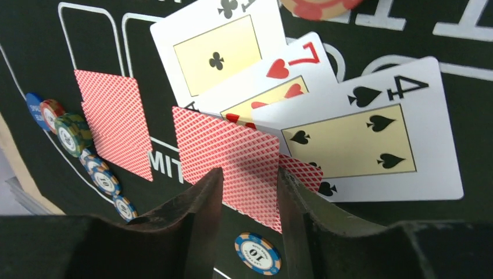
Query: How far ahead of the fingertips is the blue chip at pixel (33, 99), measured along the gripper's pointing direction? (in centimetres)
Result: roughly 15.6 centimetres
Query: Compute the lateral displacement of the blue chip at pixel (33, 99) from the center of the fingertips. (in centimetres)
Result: left 25.3 centimetres
